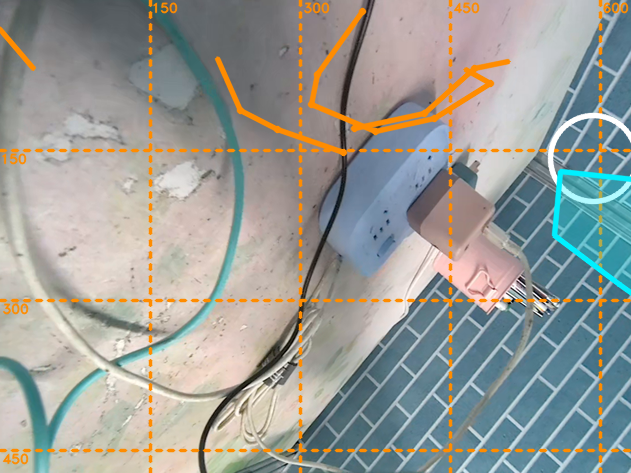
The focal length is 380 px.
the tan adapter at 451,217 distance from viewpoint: 0.253 m
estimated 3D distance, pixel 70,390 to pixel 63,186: 0.098 m
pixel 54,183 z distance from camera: 0.122 m
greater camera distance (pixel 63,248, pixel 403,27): pixel 403,27
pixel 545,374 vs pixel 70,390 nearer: pixel 70,390
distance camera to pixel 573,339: 0.629 m
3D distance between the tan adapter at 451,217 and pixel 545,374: 0.550 m
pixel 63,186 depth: 0.124 m
